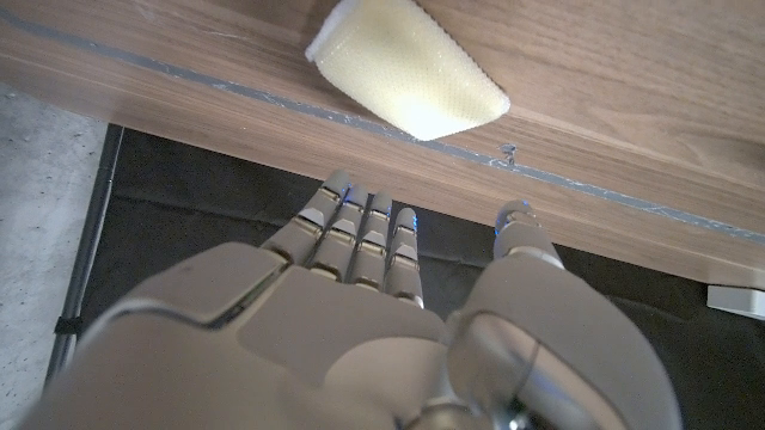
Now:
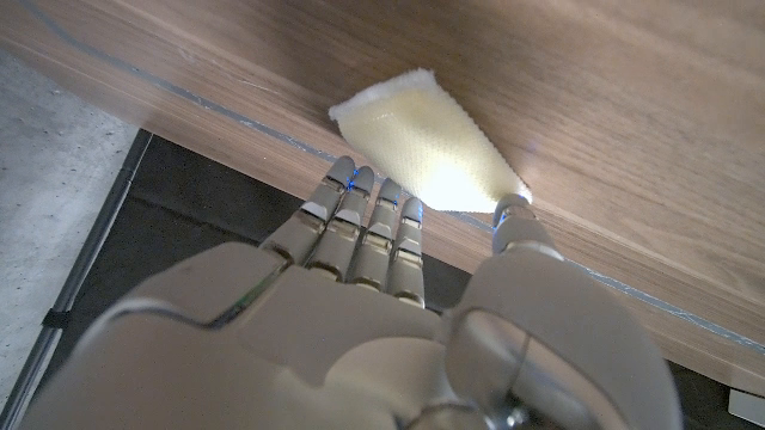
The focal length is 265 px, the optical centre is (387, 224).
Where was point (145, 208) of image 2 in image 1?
[132, 205]
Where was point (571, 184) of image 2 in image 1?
[540, 79]
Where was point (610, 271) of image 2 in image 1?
[587, 176]
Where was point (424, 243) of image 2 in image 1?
[415, 194]
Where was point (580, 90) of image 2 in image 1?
out of view
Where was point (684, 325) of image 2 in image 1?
[660, 222]
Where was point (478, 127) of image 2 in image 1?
[445, 27]
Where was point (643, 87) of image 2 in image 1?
out of view
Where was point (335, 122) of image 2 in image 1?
[312, 62]
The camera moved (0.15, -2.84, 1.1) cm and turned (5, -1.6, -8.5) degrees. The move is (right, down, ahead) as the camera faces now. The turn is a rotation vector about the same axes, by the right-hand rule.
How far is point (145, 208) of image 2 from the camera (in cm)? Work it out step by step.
Match in image 1: (132, 205)
Lens distortion: small
Without the rotation = (132, 205) rotated by (-5, 1.6, 8.5) degrees = (152, 193)
Parallax in y = 193 - 208 = -15 px
Pixels from centre = 193 - 224 = -31 px
Depth = (focal length * move down - pixels from centre * move ahead) / parallax = (265 * (-2.84) - (-31) * 1.1) / (-15) = (-752.6 - (-34.1)) / (-15) = -718.5 / (-15) = 47.9 cm
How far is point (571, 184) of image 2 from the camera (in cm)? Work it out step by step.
Match in image 1: (540, 79)
Lens distortion: small, but non-square pixels can throw off triangulation
Depth ~ 13.9 cm
